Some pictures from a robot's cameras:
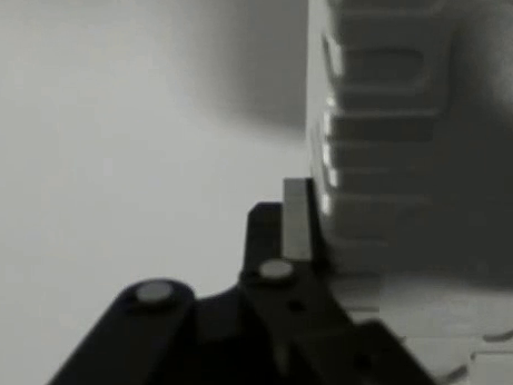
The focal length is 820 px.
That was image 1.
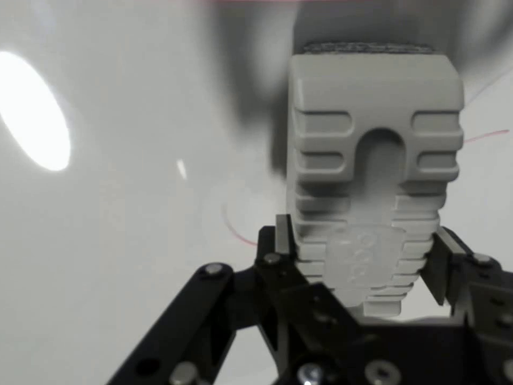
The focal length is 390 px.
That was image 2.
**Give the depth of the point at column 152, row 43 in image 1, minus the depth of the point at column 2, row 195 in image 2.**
125 mm.

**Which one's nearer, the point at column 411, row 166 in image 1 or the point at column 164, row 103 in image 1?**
The point at column 411, row 166 in image 1.

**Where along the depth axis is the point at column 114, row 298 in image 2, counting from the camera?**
247 mm.

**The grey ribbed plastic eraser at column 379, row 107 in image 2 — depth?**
125 mm.

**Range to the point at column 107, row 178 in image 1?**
342 mm.

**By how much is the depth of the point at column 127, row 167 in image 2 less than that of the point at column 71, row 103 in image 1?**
146 mm.

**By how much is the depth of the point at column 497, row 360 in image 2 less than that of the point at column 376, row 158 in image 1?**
63 mm.

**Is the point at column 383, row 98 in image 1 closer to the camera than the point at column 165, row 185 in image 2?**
Yes.

